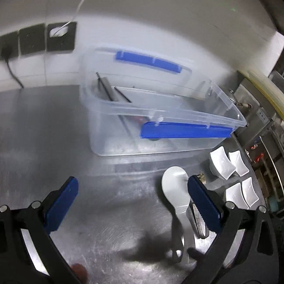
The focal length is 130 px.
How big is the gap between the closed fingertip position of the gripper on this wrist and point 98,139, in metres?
0.111

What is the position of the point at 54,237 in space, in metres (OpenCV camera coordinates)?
(-0.138, 0.156, 0.138)

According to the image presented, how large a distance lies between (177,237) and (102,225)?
0.143 meters

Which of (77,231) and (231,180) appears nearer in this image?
(77,231)

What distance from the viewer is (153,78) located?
1.413 ft

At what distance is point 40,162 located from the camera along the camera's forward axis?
0.673 ft

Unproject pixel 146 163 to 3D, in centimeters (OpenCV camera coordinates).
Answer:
(1.0, 4.8, 28.8)

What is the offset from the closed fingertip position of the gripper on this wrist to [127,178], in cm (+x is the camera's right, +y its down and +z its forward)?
(-1.8, 3.7, 12.4)

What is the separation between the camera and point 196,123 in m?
0.201

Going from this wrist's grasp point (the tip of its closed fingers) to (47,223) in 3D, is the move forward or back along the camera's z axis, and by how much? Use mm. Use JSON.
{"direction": "back", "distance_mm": 79}

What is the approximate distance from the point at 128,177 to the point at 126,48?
1.137 ft

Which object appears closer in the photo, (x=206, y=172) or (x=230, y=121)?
(x=230, y=121)

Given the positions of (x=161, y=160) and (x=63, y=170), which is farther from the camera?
(x=161, y=160)

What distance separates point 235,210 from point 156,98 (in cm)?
45.0

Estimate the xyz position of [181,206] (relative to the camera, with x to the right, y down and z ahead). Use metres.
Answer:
(0.085, 0.134, 0.249)

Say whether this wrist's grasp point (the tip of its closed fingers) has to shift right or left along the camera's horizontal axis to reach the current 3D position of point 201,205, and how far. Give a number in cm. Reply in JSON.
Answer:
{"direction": "right", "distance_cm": 5.2}

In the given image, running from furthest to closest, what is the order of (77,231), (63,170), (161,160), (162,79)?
(162,79) → (161,160) → (63,170) → (77,231)

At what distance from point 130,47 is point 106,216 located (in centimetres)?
42.1

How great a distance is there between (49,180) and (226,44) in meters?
0.706

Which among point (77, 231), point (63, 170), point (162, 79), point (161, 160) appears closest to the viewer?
point (77, 231)

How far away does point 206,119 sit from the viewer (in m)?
0.202

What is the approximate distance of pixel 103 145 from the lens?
0.232m

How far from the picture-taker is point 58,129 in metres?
0.265

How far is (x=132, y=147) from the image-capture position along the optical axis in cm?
25.9

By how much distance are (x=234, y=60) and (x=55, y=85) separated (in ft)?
2.413

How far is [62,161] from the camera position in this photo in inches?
8.92

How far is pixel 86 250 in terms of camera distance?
147 millimetres
